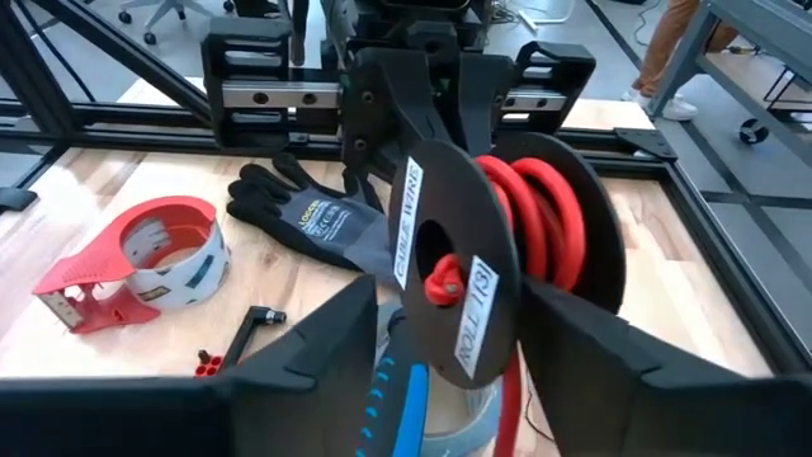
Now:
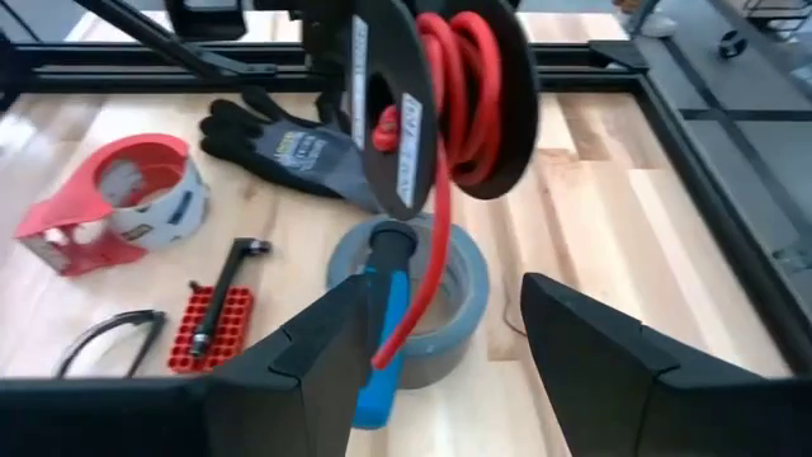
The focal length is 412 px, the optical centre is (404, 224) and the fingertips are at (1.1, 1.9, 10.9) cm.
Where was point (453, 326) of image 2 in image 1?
[470, 432]
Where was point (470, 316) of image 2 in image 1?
[489, 421]
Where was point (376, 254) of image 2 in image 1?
[394, 344]
